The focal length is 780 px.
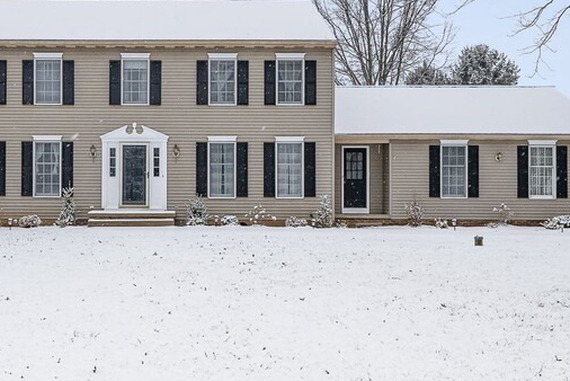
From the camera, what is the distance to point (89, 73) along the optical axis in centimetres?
2226

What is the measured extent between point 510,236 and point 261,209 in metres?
6.72

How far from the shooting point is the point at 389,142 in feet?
79.7

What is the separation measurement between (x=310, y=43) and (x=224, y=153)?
4009 mm

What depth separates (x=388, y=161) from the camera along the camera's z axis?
81.5 feet

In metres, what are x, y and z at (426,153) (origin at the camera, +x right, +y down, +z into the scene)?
(4.27, -1.13, 24.39)

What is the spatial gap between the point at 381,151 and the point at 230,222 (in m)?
5.83

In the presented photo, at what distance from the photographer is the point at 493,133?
960 inches

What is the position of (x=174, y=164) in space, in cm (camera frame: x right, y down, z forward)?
(-322, -77, 2249)

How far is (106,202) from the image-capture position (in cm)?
2222

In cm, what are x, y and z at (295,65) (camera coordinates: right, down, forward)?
(29, -363, 2284)

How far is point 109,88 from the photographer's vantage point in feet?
73.1

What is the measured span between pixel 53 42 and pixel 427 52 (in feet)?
66.8

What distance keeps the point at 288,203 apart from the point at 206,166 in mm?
2612

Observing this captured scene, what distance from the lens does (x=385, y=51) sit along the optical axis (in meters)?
35.7

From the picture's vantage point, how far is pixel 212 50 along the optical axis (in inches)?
888

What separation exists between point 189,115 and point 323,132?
154 inches

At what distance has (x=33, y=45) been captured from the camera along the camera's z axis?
71.7 feet
